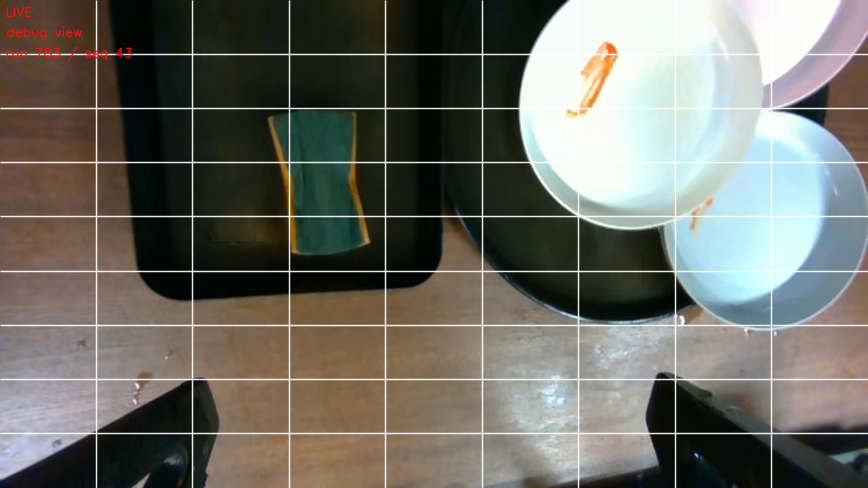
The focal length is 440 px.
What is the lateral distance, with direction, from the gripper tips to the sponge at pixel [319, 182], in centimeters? 7 centimeters to the left.
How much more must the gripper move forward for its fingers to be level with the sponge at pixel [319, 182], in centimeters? 20 centimeters.
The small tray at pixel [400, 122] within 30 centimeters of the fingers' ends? Yes.
